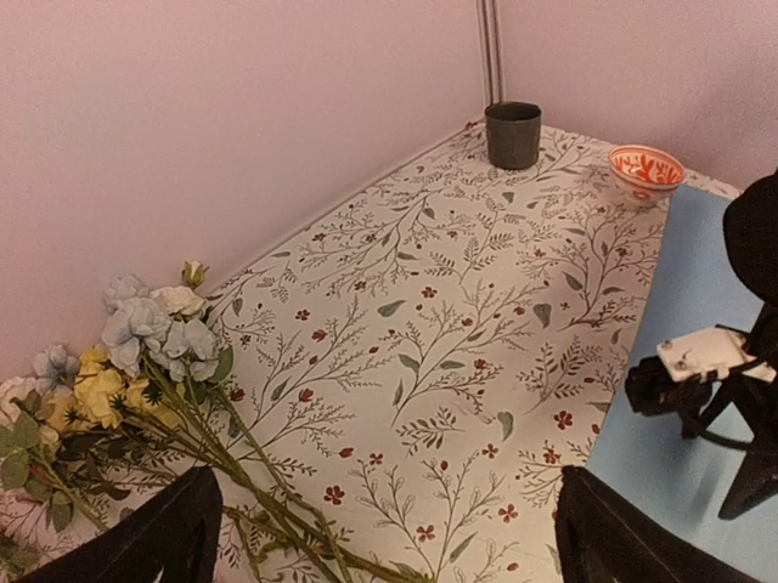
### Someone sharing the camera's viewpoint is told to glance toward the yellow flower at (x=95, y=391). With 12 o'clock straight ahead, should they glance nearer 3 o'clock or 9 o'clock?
9 o'clock

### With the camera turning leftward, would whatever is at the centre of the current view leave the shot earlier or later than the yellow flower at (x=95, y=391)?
earlier

